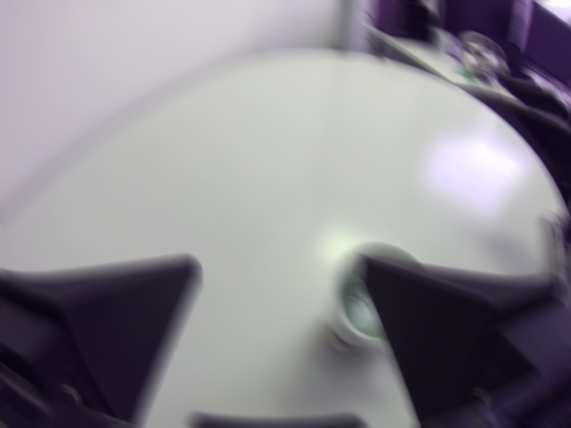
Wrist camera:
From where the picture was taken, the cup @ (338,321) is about 0.189 meters away.
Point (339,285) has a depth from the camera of 0.202 meters.
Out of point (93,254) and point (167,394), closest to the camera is point (167,394).
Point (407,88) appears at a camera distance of 0.629 meters.
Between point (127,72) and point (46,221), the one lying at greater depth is point (127,72).
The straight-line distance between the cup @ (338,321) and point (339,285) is 0.028 meters.
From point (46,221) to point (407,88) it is 0.875 meters.
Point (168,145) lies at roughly 0.439 meters from the camera.
